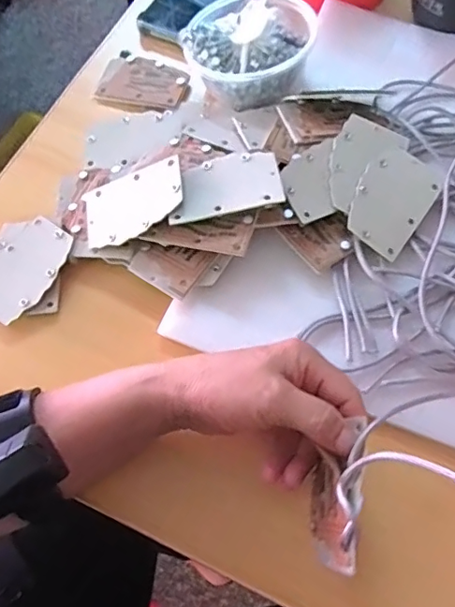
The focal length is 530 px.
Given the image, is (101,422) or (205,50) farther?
(205,50)

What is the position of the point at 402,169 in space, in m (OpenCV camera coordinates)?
(0.135, -0.103, 0.420)

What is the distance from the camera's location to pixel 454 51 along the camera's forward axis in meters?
0.499

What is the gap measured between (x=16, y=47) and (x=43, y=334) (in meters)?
1.460

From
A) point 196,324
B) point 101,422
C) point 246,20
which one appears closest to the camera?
point 101,422

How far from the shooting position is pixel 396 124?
45.5cm

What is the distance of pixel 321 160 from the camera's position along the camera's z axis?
41.7 centimetres

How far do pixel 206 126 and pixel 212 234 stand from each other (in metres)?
0.108

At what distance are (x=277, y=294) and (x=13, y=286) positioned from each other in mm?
201

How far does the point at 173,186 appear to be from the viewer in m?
0.400

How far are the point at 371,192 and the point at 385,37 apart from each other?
0.197 m

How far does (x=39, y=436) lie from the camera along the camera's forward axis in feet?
0.928

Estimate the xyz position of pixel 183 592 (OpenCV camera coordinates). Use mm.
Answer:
(-83, 536, 946)

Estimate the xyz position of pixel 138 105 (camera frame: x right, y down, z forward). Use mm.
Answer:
(-81, -178, 497)

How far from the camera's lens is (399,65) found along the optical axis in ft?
1.627

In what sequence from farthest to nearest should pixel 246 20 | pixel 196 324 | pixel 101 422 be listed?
pixel 246 20
pixel 196 324
pixel 101 422

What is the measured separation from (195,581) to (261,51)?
2.906ft

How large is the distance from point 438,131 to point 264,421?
29.7 cm

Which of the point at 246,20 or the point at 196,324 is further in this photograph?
the point at 246,20

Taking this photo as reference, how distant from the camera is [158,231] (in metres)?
0.401

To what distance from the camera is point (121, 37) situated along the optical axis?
1.770 feet

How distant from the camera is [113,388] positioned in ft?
1.028

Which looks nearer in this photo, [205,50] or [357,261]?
[357,261]
